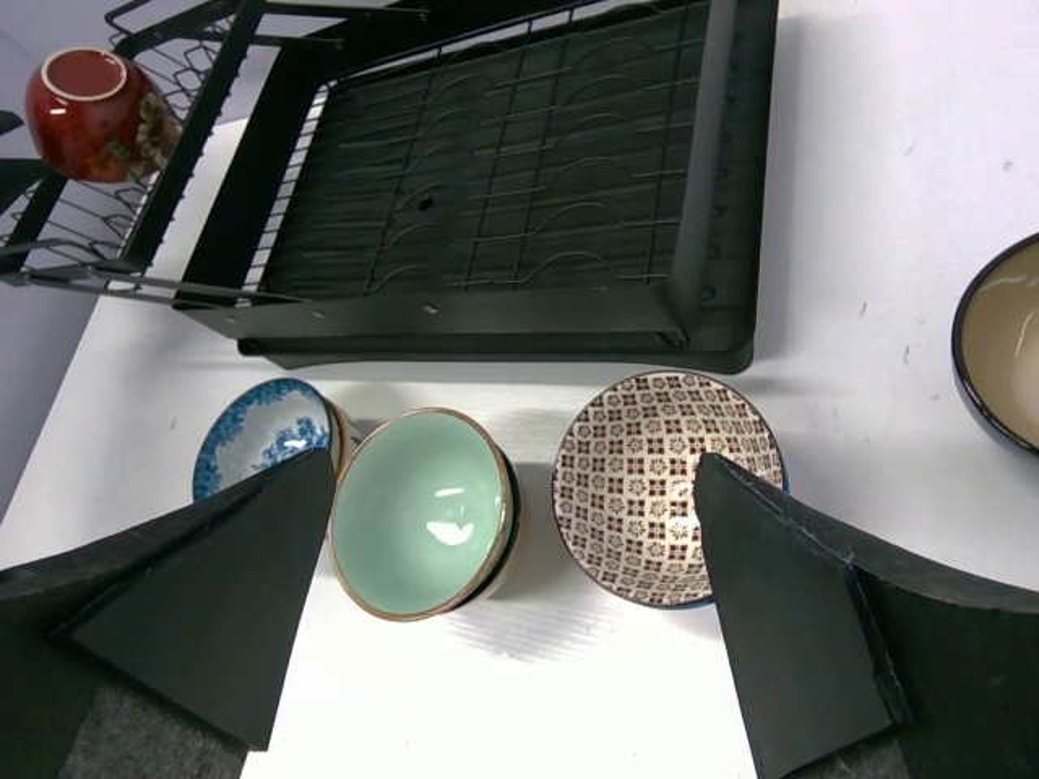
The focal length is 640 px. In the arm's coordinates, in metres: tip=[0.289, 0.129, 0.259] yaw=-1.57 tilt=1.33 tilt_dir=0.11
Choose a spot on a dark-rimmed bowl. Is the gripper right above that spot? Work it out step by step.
Dark-rimmed bowl: pixel (1005, 341)
Going straight down, the gripper lands at: (719, 589)
Gap right in the image ~ 0.158 m
Gap up in the image ~ 0.106 m
Image right, in the arm's axes = (cos(yaw), sin(yaw)) = (cos(-1.57), sin(-1.57)) = (0.001, -1.000)
Image up, in the arm's axes = (-sin(yaw), cos(yaw)) = (1.000, 0.001)
Move = gap right * image right + gap up * image up = 0.158 * (0.001, -1.000) + 0.106 * (1.000, 0.001) = (0.106, -0.158) m
Target = tip + move = (0.289, 0.129) + (0.106, -0.158) = (0.395, -0.029) m
Distance to move = sqrt(0.106**2 + (-0.158)**2) = 0.190 m
Lined up (within 0.02 m)? 0.190 >= 0.02, so no
